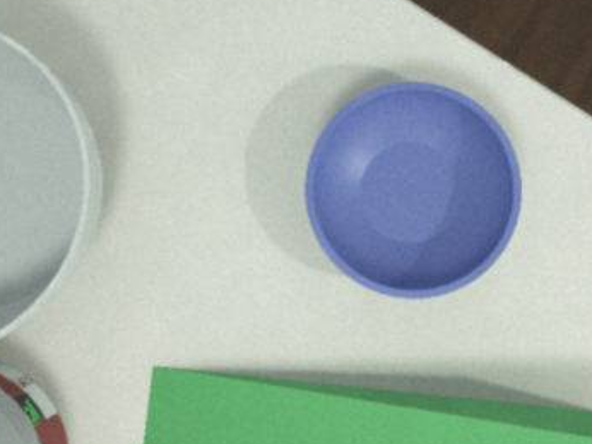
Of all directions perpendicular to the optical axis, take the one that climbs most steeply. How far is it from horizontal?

5 deg

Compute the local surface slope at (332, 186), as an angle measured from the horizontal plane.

41 deg

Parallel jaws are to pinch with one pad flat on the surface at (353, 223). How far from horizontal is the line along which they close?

59 deg

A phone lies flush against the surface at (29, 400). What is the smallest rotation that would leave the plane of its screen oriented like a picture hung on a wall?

0 deg

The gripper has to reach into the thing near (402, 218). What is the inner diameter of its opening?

3.2 inches

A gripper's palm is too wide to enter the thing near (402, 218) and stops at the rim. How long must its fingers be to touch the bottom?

0.8 inches

